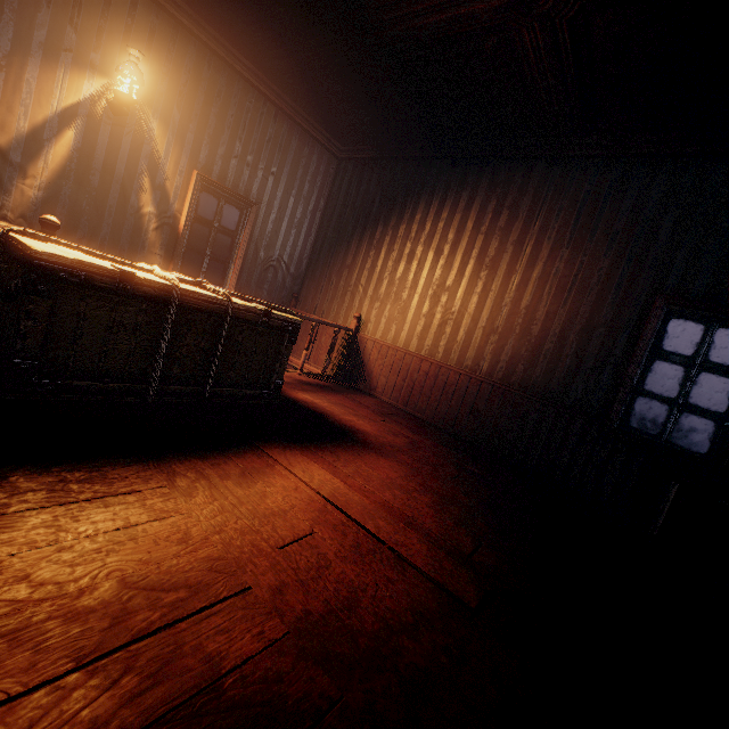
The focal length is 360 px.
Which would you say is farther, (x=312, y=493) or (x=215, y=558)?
(x=312, y=493)

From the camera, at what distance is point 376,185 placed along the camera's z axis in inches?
246

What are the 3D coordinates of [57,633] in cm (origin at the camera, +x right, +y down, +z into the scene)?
(-85, 75, 101)

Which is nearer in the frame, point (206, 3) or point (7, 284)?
point (7, 284)

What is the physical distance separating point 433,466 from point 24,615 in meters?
2.87

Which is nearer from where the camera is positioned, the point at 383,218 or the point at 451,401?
the point at 451,401

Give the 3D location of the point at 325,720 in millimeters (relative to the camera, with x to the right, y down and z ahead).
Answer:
(-109, 990, 1014)

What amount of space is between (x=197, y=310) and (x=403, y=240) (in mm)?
3888

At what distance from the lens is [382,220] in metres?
6.09

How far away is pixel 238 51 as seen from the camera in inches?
192

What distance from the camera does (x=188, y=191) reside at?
5.06 m

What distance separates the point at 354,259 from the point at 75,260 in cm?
466

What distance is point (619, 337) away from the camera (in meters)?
4.02

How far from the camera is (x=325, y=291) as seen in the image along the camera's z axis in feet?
22.0

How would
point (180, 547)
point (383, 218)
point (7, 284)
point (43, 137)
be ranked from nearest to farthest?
point (180, 547) < point (7, 284) < point (43, 137) < point (383, 218)

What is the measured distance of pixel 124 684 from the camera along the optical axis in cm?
95

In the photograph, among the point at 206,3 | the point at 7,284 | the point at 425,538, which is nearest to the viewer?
the point at 425,538

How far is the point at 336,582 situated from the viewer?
5.06ft

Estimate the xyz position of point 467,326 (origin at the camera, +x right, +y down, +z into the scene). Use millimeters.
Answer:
(1428, -529, 5051)

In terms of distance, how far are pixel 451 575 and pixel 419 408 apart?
3.55 meters

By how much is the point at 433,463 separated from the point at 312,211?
525cm

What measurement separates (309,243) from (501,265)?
3.68 m

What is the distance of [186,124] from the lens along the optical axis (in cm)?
480
